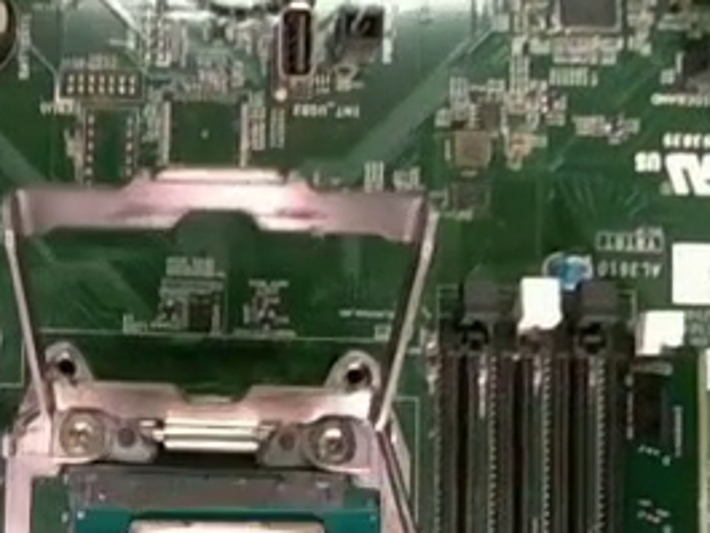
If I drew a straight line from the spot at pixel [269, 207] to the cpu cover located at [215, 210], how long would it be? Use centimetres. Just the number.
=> 1.0
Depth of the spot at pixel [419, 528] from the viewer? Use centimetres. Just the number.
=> 20.3
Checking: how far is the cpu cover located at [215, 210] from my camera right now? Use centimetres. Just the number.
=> 20.2
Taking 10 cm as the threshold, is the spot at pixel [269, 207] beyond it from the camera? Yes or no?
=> Yes.
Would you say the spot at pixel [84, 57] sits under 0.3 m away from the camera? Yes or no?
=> Yes.
